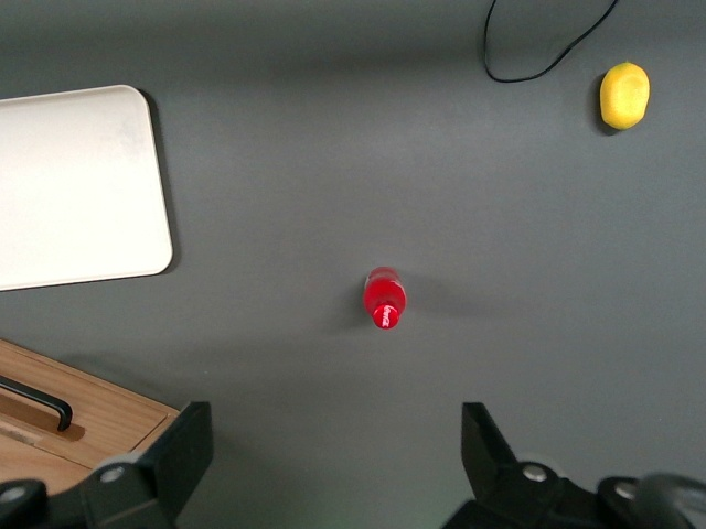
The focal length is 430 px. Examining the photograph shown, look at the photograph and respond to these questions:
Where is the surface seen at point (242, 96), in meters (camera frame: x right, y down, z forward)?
(-0.162, -0.235, 0.589)

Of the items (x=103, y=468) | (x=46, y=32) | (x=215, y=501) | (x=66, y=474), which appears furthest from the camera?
(x=215, y=501)

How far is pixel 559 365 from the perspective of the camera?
0.634 metres

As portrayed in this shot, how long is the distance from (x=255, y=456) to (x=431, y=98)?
601 millimetres

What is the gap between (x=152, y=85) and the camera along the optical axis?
1.937ft

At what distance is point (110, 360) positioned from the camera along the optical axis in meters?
0.650

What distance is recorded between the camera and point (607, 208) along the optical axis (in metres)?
0.599

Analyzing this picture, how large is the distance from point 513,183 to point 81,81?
625 mm

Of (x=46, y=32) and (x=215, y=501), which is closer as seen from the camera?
(x=46, y=32)

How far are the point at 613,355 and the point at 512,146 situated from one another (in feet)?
1.139

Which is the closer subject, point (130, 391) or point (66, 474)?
point (66, 474)

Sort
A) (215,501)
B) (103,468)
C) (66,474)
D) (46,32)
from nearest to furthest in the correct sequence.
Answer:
(103,468), (66,474), (46,32), (215,501)

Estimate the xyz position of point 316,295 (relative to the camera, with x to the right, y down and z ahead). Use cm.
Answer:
(-6.3, 4.6, 62.8)

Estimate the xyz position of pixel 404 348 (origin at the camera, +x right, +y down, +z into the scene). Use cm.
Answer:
(6.8, 12.6, 63.7)

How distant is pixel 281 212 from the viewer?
612 millimetres

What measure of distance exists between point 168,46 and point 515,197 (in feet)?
1.733

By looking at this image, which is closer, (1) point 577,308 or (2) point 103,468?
(2) point 103,468

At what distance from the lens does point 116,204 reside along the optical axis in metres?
0.615

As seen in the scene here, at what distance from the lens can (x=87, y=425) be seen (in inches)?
21.58

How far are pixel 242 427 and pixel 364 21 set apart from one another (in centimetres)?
62.1

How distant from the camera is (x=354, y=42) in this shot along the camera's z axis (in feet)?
1.888

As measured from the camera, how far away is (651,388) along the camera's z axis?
63.6 cm

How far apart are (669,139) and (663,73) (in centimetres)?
8.9
